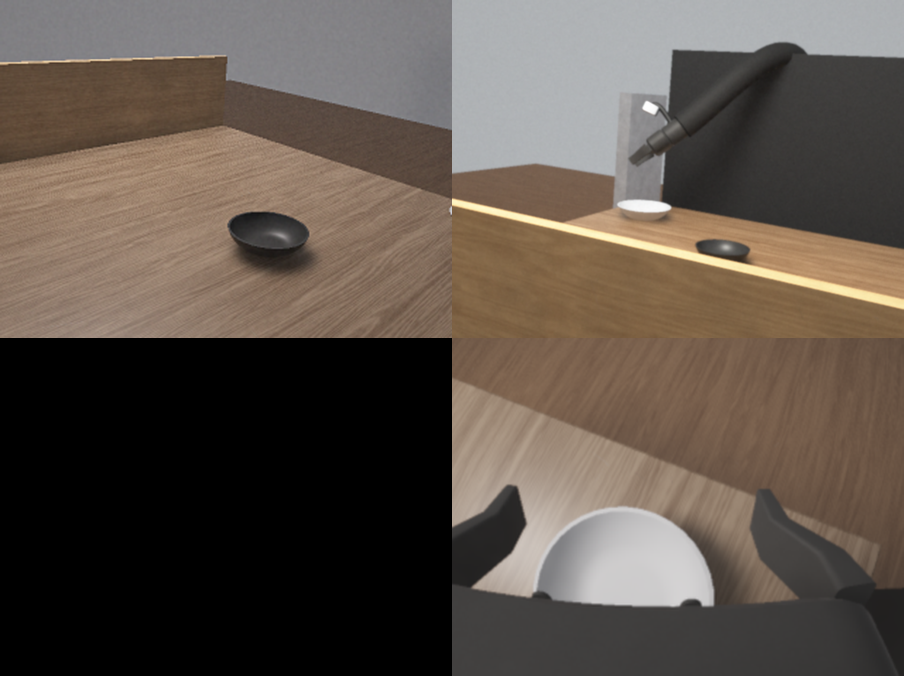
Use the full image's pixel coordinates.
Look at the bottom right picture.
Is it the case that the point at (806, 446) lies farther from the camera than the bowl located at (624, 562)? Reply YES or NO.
YES

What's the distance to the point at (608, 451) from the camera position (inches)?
Depth: 11.1 in.

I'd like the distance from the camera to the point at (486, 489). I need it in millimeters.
291 mm.

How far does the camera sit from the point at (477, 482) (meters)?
Approximately 0.294 m.

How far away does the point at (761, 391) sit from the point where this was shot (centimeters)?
Estimated at 110.0 cm.

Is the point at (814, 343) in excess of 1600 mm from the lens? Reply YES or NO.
NO

